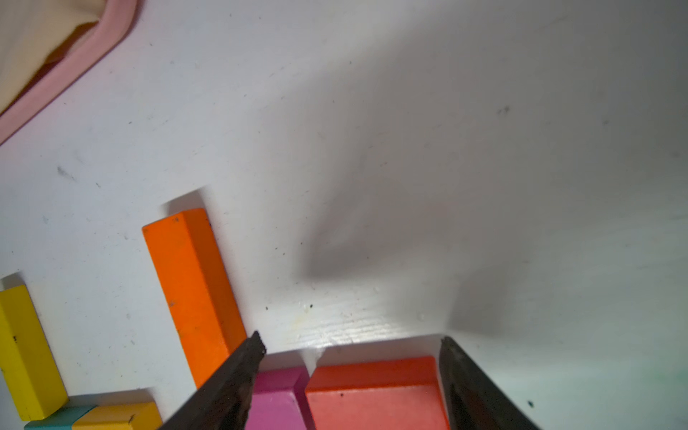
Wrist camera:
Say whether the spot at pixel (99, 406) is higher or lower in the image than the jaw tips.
lower

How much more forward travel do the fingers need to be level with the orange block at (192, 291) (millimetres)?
28 millimetres

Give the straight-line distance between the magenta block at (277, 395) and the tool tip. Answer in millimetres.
50 millimetres

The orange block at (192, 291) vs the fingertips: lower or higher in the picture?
higher

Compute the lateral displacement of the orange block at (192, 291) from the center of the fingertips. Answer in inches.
left 3.0 inches

